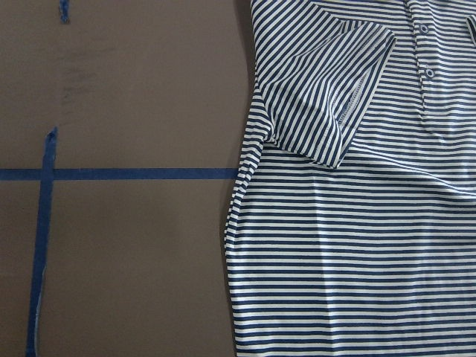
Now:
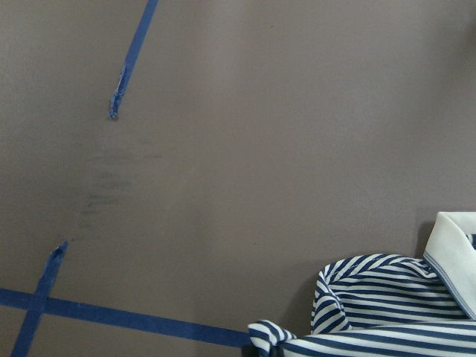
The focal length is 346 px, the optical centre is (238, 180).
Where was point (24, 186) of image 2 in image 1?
[6, 90]
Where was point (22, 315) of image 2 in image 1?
[38, 184]
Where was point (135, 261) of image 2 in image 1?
[115, 132]
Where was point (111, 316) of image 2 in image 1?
[107, 173]
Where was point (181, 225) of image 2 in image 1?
[145, 100]
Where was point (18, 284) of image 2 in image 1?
[27, 163]
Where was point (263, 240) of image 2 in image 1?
[213, 101]
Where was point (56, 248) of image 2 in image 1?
[48, 133]
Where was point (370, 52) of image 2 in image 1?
out of view
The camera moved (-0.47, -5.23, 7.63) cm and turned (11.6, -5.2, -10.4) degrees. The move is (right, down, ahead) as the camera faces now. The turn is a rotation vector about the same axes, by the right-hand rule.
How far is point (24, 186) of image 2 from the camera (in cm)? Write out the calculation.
Match in image 1: (6, 90)
Lens distortion: small
With the camera's turn undone = (6, 90) rotated by (-11.6, 5.2, 10.4) degrees = (69, 131)
Disparity in y = 131 - 186 = -55 px
Pixels from centre = 131 - 180 = -49 px
Depth = (focal length * move down - pixels from centre * move ahead) / disparity = (346 * (-5.23) - (-49) * 7.63) / (-55) = (-1809.58 - (-373.87)) / (-55) = -1435.71 / (-55) = 26.1 cm
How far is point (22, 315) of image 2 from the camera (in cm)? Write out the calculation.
Match in image 1: (38, 184)
Lens distortion: small
With the camera's turn undone = (38, 184) rotated by (-11.6, 5.2, 10.4) degrees = (72, 220)
Disparity in y = 220 - 315 = -95 px
Pixels from centre = 220 - 180 = 40 px
Depth = (focal length * move down - pixels from centre * move ahead) / disparity = (346 * (-5.23) - 40 * 7.63) / (-95) = (-1809.58 - 305.2) / (-95) = -2114.78 / (-95) = 22.3 cm
